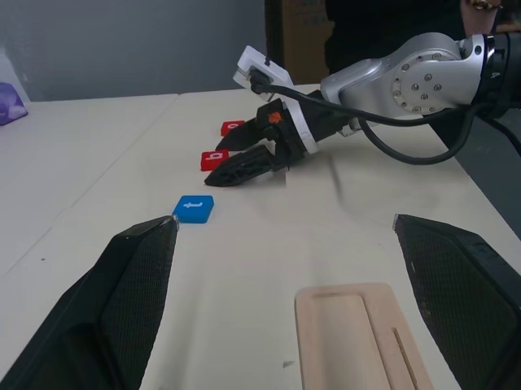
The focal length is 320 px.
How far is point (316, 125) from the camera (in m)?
0.314
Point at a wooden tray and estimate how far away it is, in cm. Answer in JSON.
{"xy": [356, 345], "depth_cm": 19.3}
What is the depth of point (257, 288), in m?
0.237
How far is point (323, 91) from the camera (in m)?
0.309
